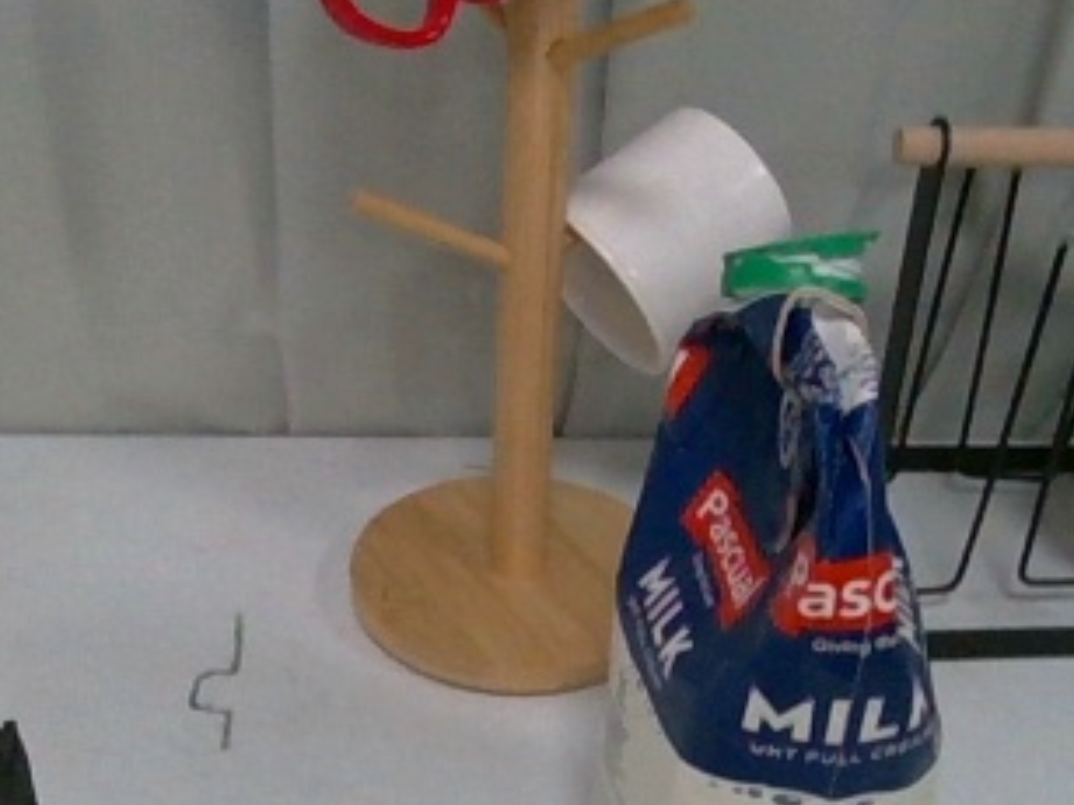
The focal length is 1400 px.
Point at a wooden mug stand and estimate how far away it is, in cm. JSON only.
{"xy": [488, 572], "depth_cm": 52.8}
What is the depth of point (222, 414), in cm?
62.3
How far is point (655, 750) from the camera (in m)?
0.323
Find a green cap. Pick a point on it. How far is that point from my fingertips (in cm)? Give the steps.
Where the fingertips would meet: pixel (575, 739), depth ≈ 10.2 cm
Green cap: pixel (806, 264), depth ≈ 29.7 cm
Forward = object depth − fingertip depth = 29.7 − 10.2 = 19.5 cm
Right of the fingertips ≈ 6.6 cm
Down from the fingertips ≈ -6.0 cm
Distance = √(forward² + right² + down²) = √(19.5² + 6.6² + (-6.0)²) = 21.4 cm
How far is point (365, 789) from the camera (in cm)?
45.1
